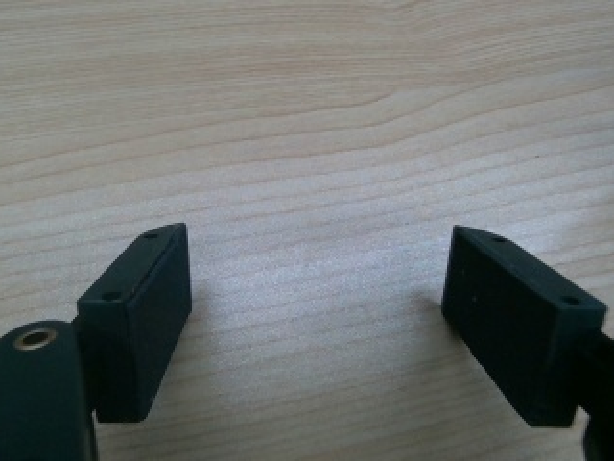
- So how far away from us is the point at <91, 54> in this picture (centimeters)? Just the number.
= 14.9
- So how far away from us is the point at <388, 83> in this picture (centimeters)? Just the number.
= 15.0
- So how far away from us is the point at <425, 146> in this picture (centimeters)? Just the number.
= 13.7
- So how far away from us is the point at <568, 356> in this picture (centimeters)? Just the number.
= 6.5
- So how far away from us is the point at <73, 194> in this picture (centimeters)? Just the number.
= 11.9
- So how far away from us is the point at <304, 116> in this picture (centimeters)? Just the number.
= 14.0
